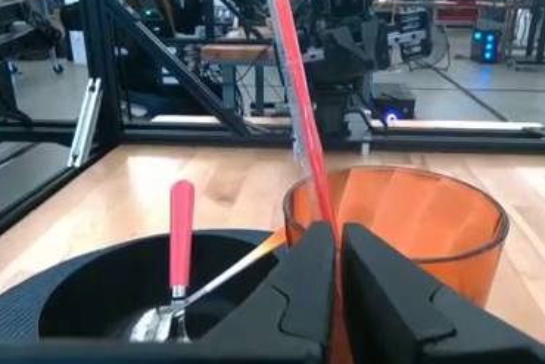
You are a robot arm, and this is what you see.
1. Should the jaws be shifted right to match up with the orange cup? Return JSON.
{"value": true}
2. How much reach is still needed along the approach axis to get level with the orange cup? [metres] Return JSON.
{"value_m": 0.109}
